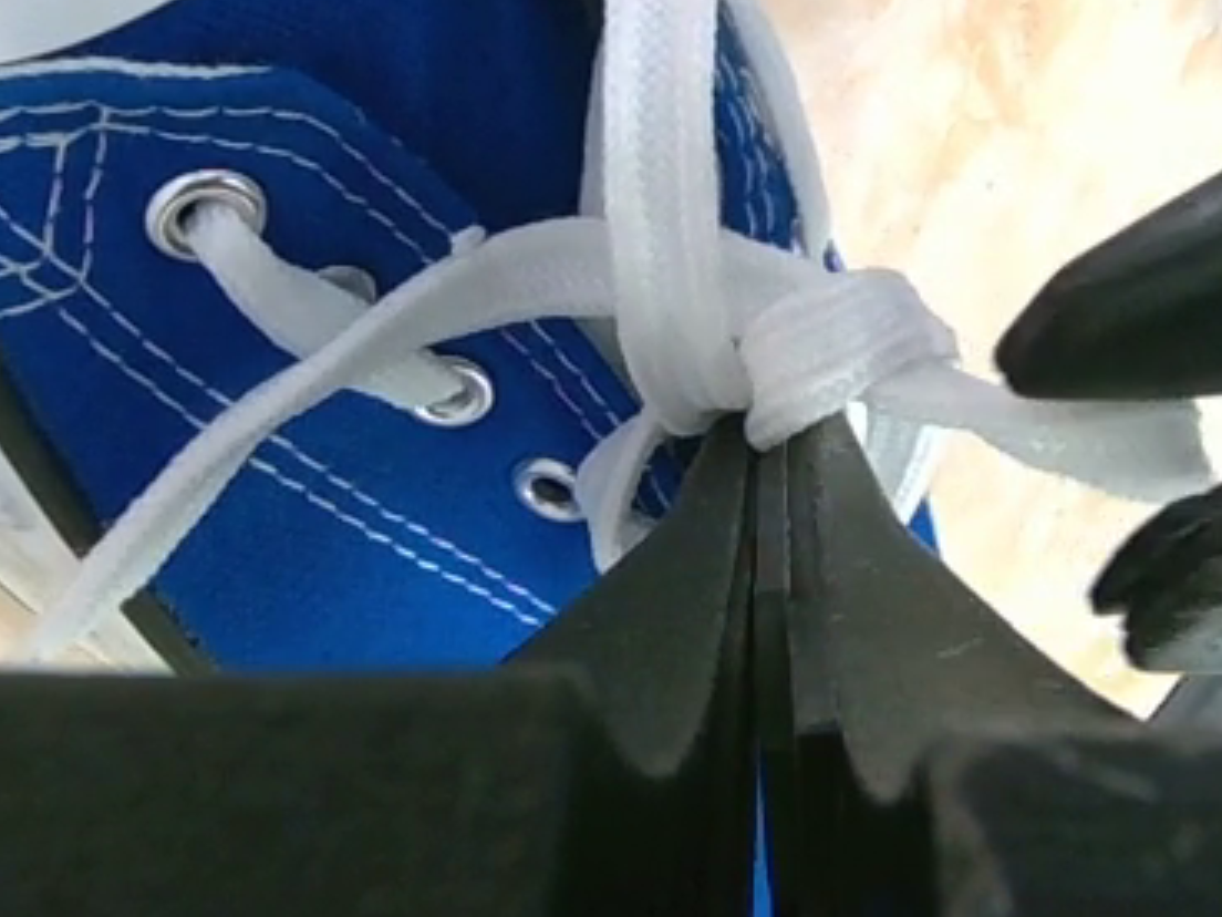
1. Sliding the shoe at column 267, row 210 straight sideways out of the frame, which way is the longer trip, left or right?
Right.
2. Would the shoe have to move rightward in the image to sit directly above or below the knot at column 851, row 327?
Yes.
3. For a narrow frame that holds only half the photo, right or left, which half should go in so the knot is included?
Right.
